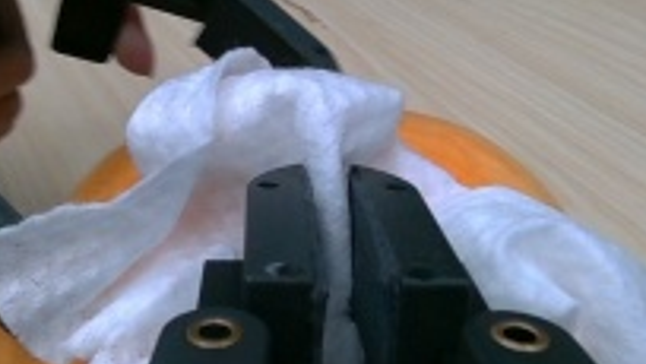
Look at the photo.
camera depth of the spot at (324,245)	102mm
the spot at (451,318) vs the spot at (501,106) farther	The spot at (501,106)
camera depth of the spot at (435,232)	87mm
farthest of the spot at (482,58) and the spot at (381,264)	The spot at (482,58)
